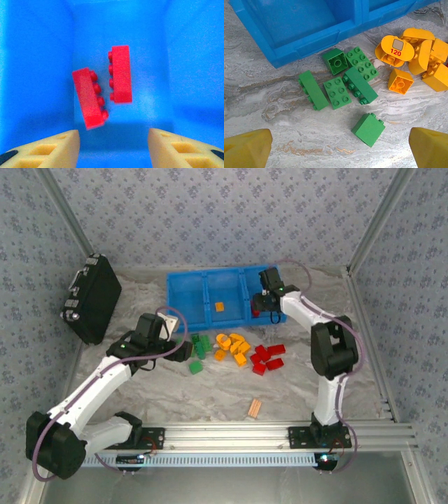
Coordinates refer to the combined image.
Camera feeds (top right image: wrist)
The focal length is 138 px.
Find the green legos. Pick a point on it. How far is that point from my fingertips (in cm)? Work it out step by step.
Where the fingertips would meet: at (339, 135), depth ~ 9.3 cm
Green legos: at (339, 91), depth ~ 22.4 cm
Forward = object depth - fingertip depth = 22.4 - 9.3 = 13.1 cm
Right of the fingertips ~ 0.2 cm
Down from the fingertips ~ -2.3 cm
Total distance = sqrt(forward**2 + right**2 + down**2) = sqrt(13.1**2 + 0.2**2 + (-2.3)**2) = 13.3 cm
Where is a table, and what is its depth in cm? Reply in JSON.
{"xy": [259, 98], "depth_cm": 22.9}
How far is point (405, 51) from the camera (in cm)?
24.1
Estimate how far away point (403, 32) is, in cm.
25.1
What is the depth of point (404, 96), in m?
0.26
